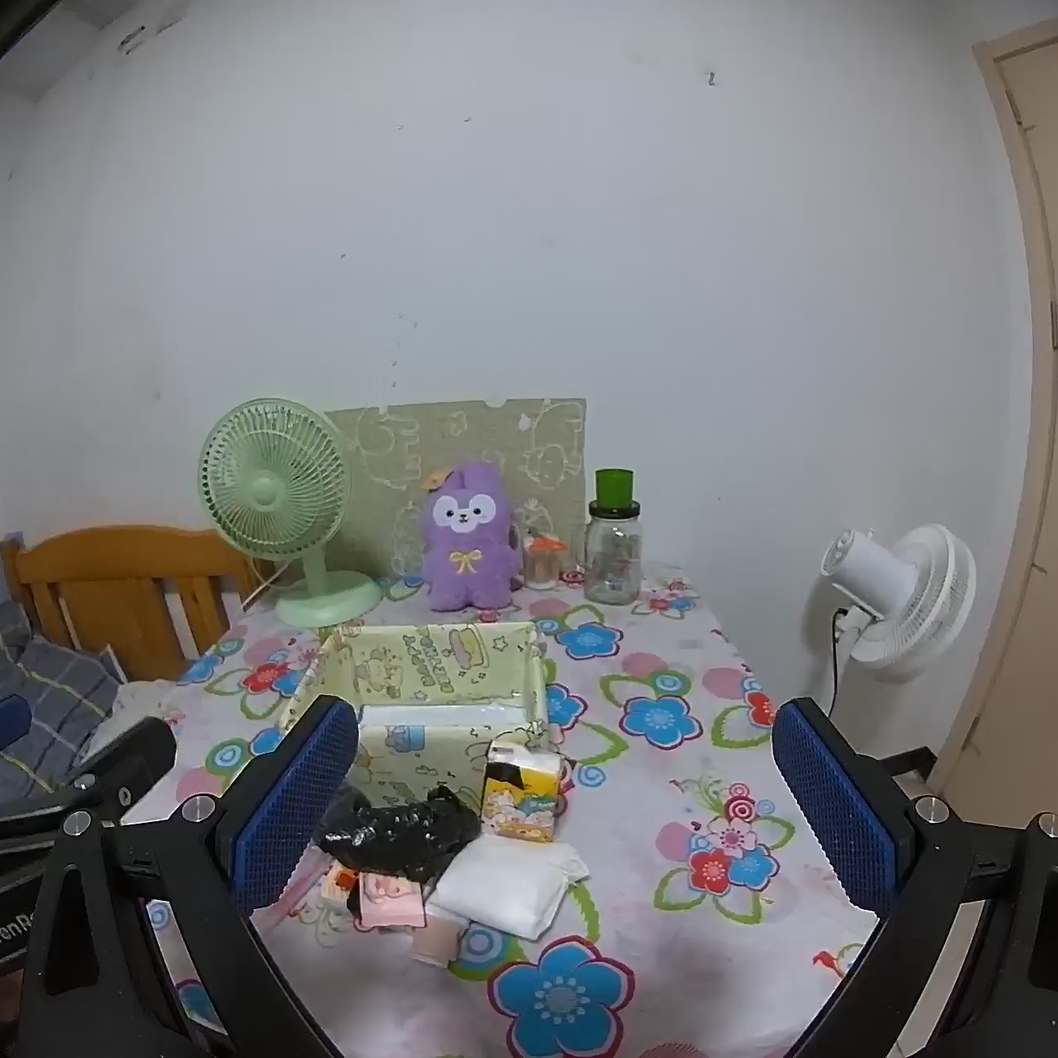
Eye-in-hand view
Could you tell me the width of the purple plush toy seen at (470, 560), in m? The purple plush toy seen at (470, 560): about 0.126m.
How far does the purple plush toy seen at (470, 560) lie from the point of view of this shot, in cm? 68.3cm, roughly.
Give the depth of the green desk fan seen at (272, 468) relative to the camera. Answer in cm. Roughly 52.7cm from the viewpoint.
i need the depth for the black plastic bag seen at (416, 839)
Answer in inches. Depth: 10.5in.
